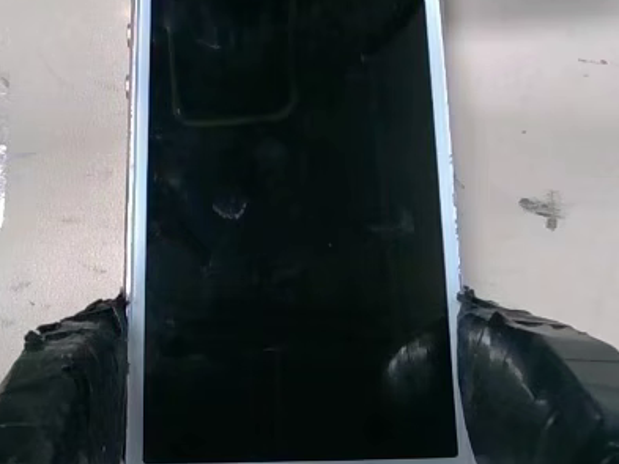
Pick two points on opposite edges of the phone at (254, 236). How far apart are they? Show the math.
Actual span ≈ 5.5 cm
Endpoints: (126, 236), (457, 236)
Span in pixels = 457 - 126 = 331 px
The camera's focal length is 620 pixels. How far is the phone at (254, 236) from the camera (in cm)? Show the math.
Depth = focal length × actual span / span in pixels = 620 × 5.5 / 331 = 10.3 cm
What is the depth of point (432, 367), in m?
0.10
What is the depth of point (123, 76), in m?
0.12
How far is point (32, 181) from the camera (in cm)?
11.7
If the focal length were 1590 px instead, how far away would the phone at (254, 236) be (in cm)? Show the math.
Depth = focal length × actual span / span in pixels = 1590 × 5.5 / 331 = 26.4 cm
